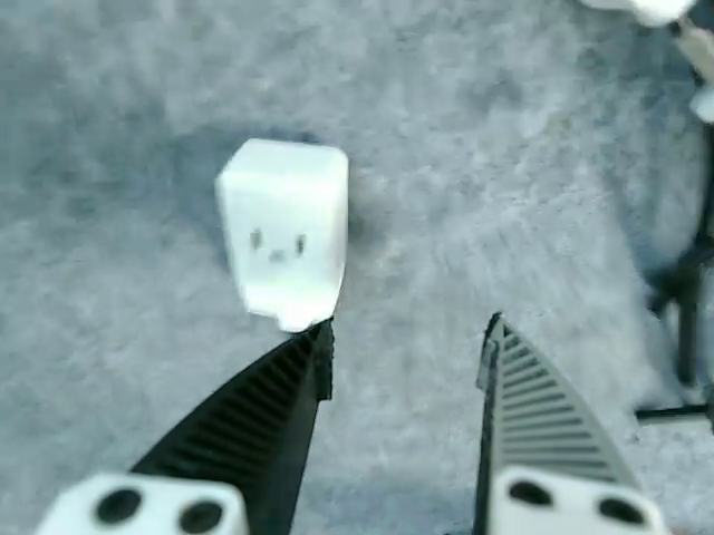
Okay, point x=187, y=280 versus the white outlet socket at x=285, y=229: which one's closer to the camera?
The white outlet socket at x=285, y=229.
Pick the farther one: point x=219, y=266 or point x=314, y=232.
Point x=219, y=266.
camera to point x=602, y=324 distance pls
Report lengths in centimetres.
21.0 cm.
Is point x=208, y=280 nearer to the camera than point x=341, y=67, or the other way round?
Point x=341, y=67.
